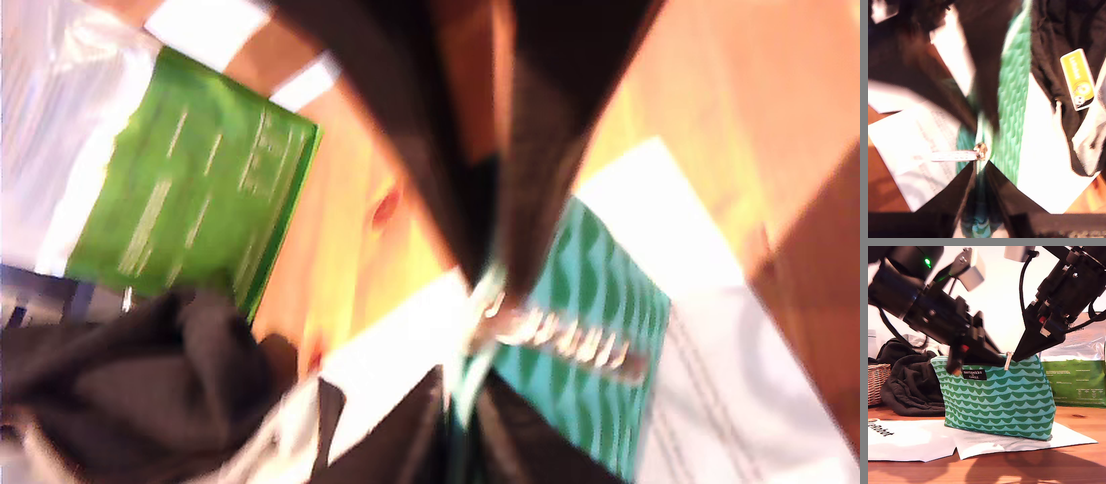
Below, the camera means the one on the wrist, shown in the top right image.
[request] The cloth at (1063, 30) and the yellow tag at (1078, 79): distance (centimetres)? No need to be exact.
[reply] The distance is about 11 centimetres.
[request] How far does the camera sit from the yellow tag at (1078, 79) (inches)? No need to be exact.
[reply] Roughly 14 inches.
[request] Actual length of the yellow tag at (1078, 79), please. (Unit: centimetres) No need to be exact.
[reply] Estimated 10 centimetres.
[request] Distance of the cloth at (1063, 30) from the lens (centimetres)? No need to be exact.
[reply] Maybe 41 centimetres.
